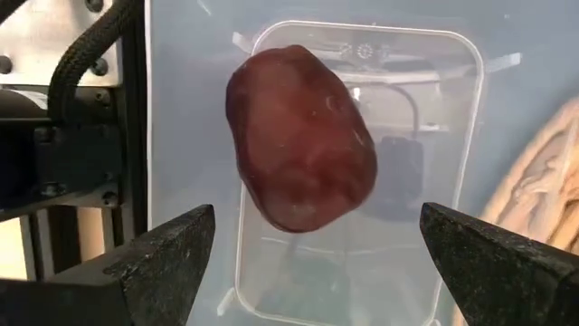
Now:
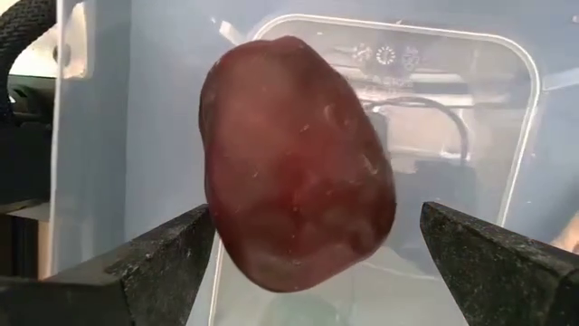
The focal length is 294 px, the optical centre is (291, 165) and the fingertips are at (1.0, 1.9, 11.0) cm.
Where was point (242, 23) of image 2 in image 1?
[248, 31]
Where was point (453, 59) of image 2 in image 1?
[417, 49]
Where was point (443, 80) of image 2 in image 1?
[409, 67]
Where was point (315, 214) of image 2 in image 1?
[321, 173]
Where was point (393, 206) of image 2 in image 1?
[375, 166]
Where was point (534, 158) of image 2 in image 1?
[483, 125]
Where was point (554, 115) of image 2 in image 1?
[495, 91]
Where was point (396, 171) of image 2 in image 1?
[376, 142]
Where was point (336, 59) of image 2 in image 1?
[324, 55]
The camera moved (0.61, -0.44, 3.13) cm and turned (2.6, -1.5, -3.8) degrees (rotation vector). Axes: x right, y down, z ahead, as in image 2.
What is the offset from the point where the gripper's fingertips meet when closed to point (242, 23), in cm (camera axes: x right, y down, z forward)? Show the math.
Match in image 1: (248, 31)
Lens distortion: small
With the camera's turn undone = (248, 31) rotated by (-2.6, 1.5, 3.8) degrees = (265, 45)
Disparity in x = 265 - 242 = 23 px
Pixels from centre = 265 - 291 = -26 px
Depth = (focal length * move right - pixels from centre * move ahead) / disparity = (294 * 0.61 - (-26) * 3.13) / 23 = (179.34 - (-81.38)) / 23 = 260.72 / 23 = 11.3 cm
Right of the camera = (x - centre x) * depth / focal length = (242 - 291) * 11.3 / 294 = -1.9 cm
Down from the camera = (y - centre y) * depth / focal length = (23 - 165) * 11.3 / 294 = -5.5 cm
From the fingertips = (right, down, depth) - fingertips = (-1.9, -5.5, 11.3) - (1.0, 1.9, 11.0) = (-2.9, -7.4, 0.3) cm
Is that point where the fingertips would close? no
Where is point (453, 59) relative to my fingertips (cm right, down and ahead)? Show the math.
Match in image 1: (417, 49)
Lens distortion: small
With the camera's turn undone = (417, 49) rotated by (-2.6, 1.5, 3.8) degrees = (431, 72)
Disparity in x = 431 - 453 = -22 px
Pixels from centre = 431 - 291 = 140 px
Depth = (focal length * move right - pixels from centre * move ahead) / disparity = (294 * 0.61 - 140 * 3.13) / (-22) = (179.34 - 438.2) / (-22) = -258.86 / (-22) = 11.8 cm
Right of the camera = (x - centre x) * depth / focal length = (453 - 291) * 11.8 / 294 = 6.5 cm
Down from the camera = (y - centre y) * depth / focal length = (59 - 165) * 11.8 / 294 = -4.3 cm
From the fingertips = (right, down, depth) - fingertips = (6.5, -4.3, 11.8) - (1.0, 1.9, 11.0) = (5.5, -6.2, 0.8) cm
Is that point where the fingertips would close? no
